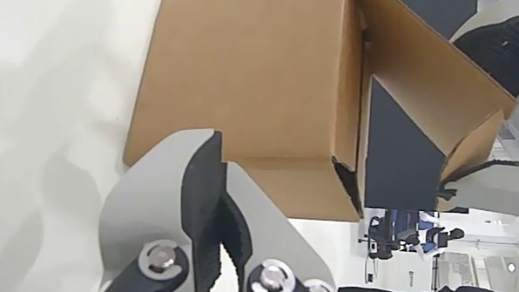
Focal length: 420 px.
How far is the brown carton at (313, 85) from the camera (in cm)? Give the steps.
Physical span ≈ 14.1 cm
Endpoints: (152, 34), (491, 143)
Span in the image = √((491 − 152)² + (143 − 34)²) = 356 px
Depth = focal length × physical span ÷ span in the image = 420 × 14.1 ÷ 356 = 16.6 cm
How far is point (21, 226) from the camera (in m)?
0.126
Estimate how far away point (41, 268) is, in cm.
13.3
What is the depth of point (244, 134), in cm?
15.7
